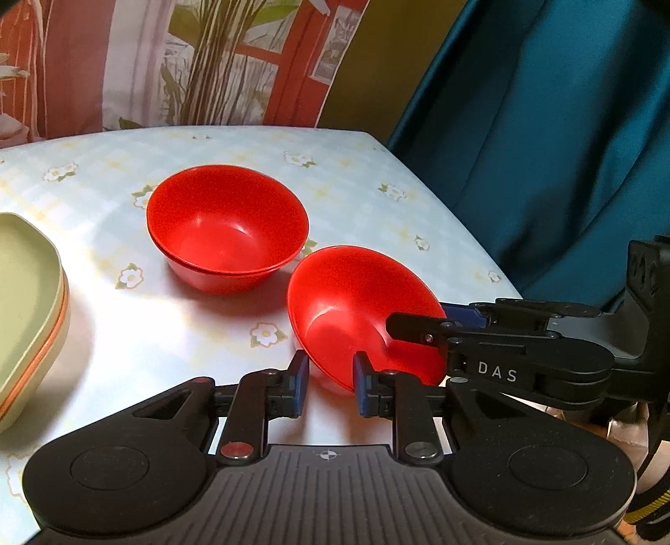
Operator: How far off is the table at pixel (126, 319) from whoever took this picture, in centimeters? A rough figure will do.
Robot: 18 cm
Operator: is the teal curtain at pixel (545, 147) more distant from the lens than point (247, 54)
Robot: no
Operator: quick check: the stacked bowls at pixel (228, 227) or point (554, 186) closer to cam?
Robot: the stacked bowls at pixel (228, 227)
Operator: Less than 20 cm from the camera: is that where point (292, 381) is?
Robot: yes
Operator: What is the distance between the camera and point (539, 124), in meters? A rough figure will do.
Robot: 0.29 m
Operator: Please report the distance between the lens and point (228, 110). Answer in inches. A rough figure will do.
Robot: 17 in
